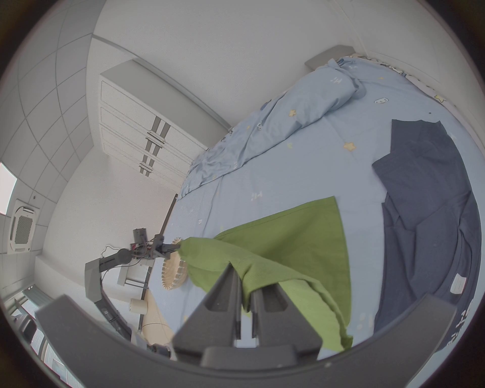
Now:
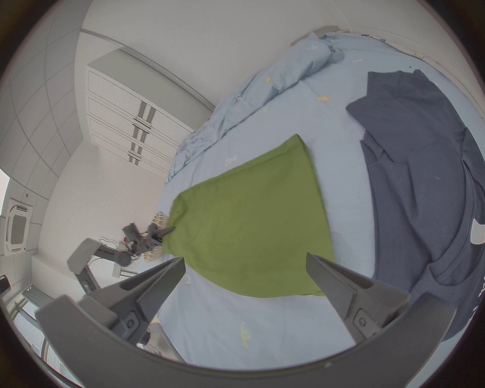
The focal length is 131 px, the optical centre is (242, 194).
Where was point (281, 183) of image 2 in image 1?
[311, 235]
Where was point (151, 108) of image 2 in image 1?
[166, 124]
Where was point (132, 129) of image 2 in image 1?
[145, 143]
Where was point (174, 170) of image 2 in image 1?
[188, 188]
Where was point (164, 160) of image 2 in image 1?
[176, 173]
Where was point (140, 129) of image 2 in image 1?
[153, 143]
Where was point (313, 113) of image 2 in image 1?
[340, 162]
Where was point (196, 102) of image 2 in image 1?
[209, 118]
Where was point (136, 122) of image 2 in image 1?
[149, 136]
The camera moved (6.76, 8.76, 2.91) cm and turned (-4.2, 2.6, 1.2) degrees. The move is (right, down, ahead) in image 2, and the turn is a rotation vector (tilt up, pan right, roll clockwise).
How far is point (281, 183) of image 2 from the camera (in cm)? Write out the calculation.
Same point in image 1: (311, 235)
Lens distortion: too large to triangulate
Estimated depth ≈ 24.1 cm
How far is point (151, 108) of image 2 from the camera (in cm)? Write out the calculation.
Same point in image 1: (166, 124)
Lens distortion: too large to triangulate
Estimated depth ≈ 101.2 cm
